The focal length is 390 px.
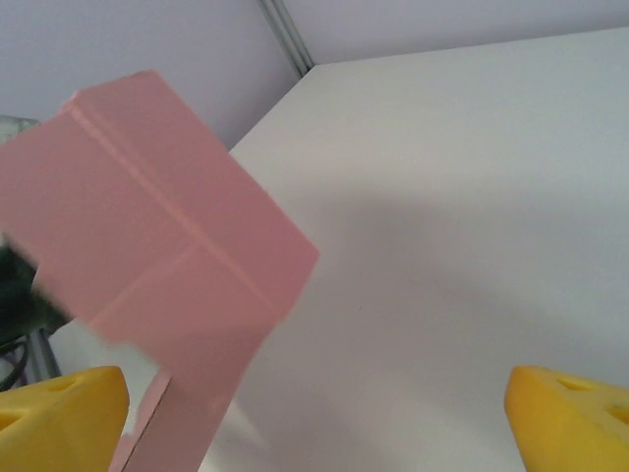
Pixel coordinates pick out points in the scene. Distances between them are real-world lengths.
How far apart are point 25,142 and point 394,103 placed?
51.0cm

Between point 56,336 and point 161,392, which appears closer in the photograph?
point 161,392

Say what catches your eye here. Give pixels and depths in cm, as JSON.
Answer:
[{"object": "box", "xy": [167, 226], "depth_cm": 12.9}]

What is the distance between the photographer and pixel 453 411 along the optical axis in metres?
0.260

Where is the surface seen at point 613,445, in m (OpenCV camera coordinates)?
(0.049, 0.035, 0.063)

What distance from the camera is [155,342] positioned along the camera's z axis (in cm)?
13.0

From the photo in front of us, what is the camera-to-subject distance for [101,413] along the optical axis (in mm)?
84

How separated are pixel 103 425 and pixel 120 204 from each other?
67 millimetres

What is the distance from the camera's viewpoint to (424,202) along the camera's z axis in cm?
40.0

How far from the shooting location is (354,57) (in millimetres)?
774

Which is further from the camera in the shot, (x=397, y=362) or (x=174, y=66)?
(x=174, y=66)

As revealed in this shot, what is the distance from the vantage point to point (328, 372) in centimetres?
32.6

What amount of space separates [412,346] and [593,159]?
229 mm

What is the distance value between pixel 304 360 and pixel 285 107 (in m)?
0.534

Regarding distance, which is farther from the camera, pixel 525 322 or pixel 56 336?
pixel 56 336

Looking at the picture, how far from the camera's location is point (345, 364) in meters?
0.323

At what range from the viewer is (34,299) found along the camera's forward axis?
228mm

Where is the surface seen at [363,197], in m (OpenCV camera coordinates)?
(0.055, -0.045, 0.453)
